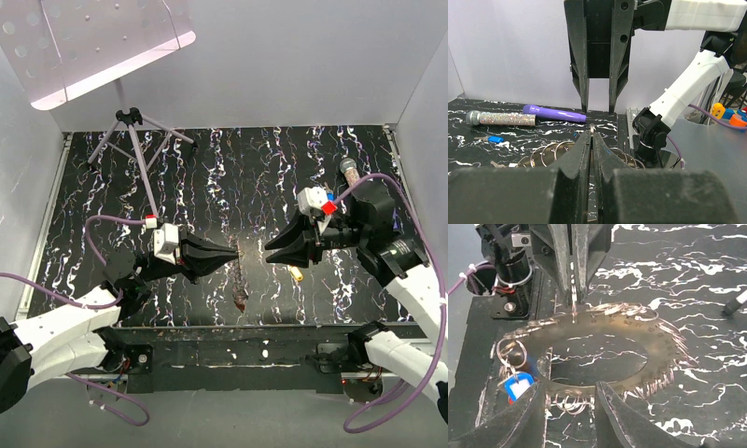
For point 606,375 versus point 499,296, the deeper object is point 499,296.
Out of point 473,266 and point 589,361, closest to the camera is point 589,361.
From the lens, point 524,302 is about 0.545 metres away.
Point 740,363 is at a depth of 0.479 metres.
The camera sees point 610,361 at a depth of 0.482 metres.
